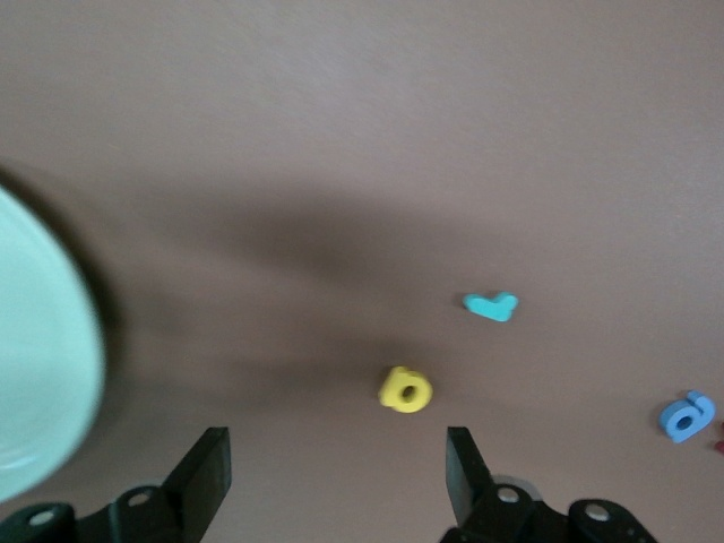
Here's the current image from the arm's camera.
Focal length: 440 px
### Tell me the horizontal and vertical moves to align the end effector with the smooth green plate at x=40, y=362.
Left: 161 millimeters / up: 11 millimeters

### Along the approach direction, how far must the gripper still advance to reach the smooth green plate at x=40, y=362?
~65 millimeters

